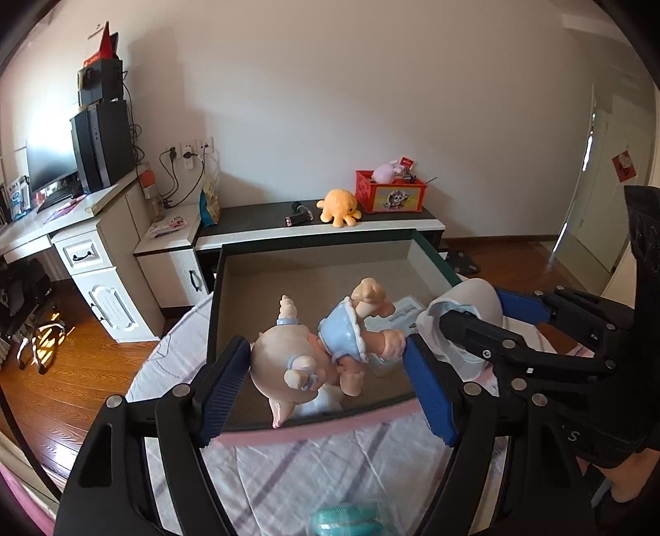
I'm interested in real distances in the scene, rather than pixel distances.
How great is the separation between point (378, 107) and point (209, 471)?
142.8 cm

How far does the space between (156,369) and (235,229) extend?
0.916 meters

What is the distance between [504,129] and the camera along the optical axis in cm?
124.3

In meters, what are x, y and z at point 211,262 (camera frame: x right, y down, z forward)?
(-0.488, -0.037, 1.025)

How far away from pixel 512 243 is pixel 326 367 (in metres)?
2.590

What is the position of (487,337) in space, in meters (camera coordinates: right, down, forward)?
(0.083, 0.034, 0.107)

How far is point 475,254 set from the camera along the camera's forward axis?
1.712 m

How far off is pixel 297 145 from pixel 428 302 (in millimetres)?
1089

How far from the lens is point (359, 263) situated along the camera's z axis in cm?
37.6

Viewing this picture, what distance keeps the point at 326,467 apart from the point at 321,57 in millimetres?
1370

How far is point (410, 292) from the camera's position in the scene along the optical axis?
33.3cm

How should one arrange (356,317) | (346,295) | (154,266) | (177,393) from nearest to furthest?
(177,393) → (356,317) → (346,295) → (154,266)

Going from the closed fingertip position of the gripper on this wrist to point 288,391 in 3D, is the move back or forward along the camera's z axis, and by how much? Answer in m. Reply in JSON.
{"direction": "back", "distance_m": 0.029}

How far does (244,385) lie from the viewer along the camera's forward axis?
219 mm

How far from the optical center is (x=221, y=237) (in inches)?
40.02

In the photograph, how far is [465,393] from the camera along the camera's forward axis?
0.067 metres

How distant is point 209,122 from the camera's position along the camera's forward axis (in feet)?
3.146

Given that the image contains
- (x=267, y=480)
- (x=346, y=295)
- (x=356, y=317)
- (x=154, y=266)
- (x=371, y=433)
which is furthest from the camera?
(x=154, y=266)

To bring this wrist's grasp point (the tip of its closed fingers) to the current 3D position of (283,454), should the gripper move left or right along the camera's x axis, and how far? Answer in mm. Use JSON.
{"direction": "left", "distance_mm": 35}

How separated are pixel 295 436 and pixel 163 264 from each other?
103.1 cm

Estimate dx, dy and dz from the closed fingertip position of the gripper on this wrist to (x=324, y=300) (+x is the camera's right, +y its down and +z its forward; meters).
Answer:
(0.001, 0.002, 0.187)

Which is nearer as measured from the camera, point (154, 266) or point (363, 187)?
point (154, 266)

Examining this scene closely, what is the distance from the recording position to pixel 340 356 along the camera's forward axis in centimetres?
10.8

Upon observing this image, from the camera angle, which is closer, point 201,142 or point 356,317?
point 356,317

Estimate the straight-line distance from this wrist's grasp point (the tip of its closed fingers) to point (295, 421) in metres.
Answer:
0.077

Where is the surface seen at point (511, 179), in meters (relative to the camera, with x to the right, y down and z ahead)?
(1.479, -0.722, 1.510)
